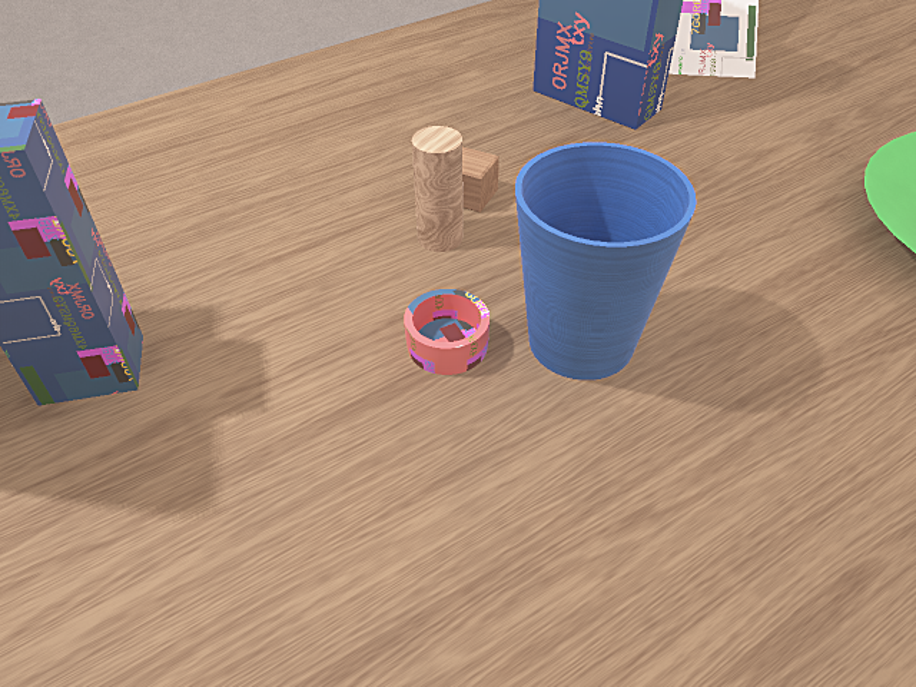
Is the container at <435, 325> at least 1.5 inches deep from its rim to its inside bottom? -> No
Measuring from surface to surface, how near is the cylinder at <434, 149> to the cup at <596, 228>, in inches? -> About 2.8 inches
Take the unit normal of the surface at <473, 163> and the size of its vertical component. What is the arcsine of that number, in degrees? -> About 90°
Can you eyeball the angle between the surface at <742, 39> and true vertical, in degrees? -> About 52°
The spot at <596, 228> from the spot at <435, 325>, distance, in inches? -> About 4.1 inches
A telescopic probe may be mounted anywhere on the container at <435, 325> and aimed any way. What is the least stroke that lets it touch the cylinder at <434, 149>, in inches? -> About 2.3 inches
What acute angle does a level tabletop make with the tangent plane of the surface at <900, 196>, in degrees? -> About 22°
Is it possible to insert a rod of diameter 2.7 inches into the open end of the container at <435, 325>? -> No
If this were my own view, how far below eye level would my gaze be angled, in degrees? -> About 46°
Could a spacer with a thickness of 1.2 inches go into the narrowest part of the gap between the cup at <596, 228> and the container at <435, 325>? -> No
